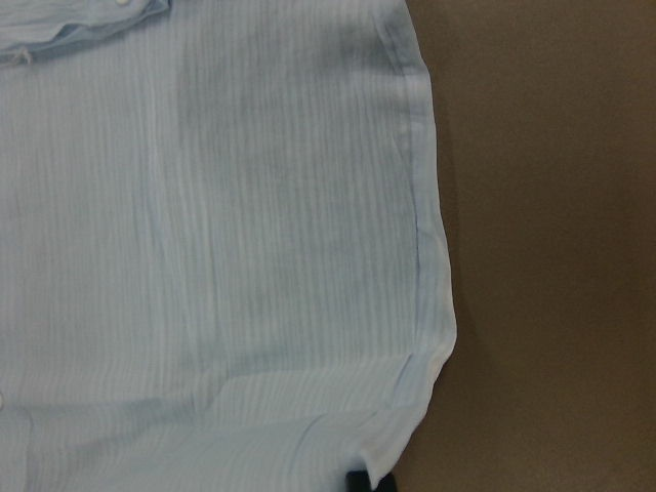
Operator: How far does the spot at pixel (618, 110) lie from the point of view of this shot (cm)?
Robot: About 23.2 centimetres from the camera.
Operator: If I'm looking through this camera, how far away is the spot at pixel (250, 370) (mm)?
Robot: The spot at pixel (250, 370) sits about 268 millimetres away.
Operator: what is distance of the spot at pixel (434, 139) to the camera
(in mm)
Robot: Maybe 249 millimetres.
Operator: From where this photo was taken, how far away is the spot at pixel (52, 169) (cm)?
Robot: 29.7 centimetres, roughly.
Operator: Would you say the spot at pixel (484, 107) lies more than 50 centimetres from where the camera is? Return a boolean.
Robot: False
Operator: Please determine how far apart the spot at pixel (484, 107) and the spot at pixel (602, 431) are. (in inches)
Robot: 6.8 inches or so.
